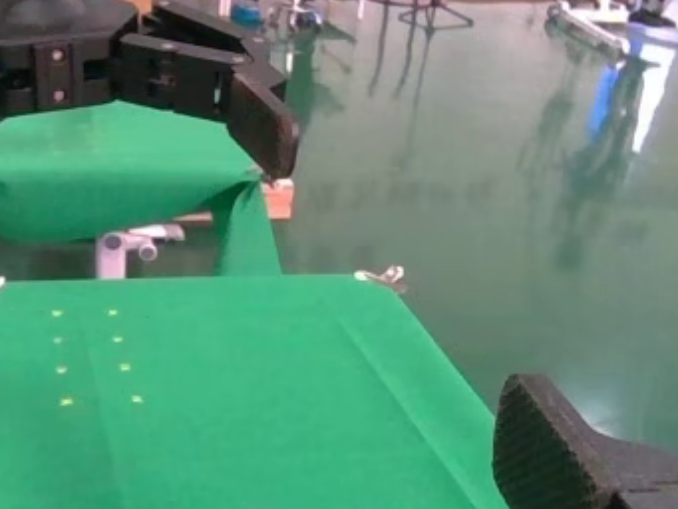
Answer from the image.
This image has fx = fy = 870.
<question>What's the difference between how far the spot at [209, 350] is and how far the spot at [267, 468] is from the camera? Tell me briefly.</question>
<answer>Something like 0.17 meters.</answer>
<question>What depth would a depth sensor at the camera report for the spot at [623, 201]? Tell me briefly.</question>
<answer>It's roughly 2.94 meters from the lens.</answer>
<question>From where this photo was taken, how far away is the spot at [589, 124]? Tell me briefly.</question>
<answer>Roughly 3.57 meters.</answer>
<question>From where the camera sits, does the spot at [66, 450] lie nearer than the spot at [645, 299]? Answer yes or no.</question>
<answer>Yes</answer>
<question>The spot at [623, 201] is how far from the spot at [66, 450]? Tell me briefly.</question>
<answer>Roughly 2.45 meters.</answer>
